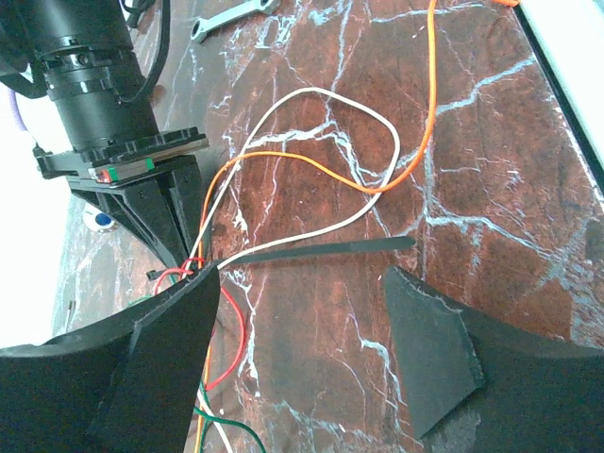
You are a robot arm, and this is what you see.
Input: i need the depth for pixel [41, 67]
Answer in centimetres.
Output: 22.3 centimetres
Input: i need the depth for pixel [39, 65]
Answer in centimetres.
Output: 22.4 centimetres
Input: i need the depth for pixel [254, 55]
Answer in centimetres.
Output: 27.2 centimetres
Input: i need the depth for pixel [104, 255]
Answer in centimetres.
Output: 44.2 centimetres
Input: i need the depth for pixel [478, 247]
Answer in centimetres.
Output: 12.9 centimetres
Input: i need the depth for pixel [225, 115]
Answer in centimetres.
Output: 28.6 centimetres
